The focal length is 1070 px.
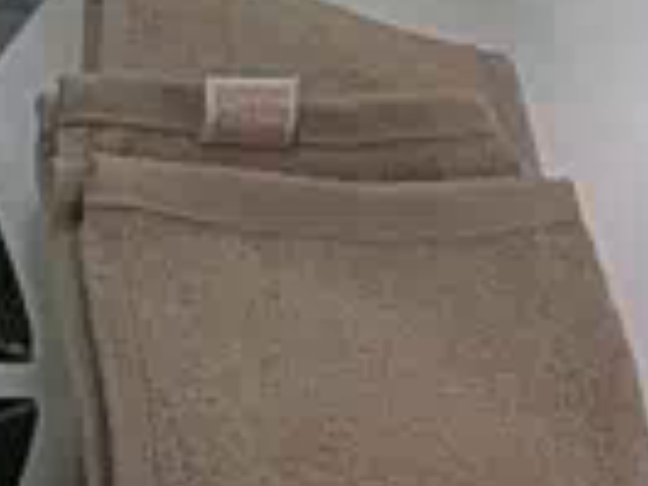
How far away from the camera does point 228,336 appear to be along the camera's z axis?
0.949ft

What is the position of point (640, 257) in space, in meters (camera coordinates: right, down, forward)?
(0.137, 0.007, 0.455)

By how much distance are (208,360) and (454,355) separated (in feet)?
0.256

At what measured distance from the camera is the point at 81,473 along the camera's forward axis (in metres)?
0.278

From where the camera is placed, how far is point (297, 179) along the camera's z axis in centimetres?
33.4

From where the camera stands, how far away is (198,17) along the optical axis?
0.387 m

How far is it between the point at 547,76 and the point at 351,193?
214 millimetres

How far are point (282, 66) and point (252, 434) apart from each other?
16.3 cm

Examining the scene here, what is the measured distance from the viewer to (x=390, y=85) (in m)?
0.403

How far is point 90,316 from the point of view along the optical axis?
0.279 m

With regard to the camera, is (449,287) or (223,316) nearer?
(223,316)

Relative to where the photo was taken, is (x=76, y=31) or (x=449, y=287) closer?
(x=449, y=287)

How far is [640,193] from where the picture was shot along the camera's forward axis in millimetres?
489

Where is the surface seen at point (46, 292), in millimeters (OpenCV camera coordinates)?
(-78, 15, 308)

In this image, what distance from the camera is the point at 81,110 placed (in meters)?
0.332

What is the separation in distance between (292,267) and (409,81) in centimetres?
12.7
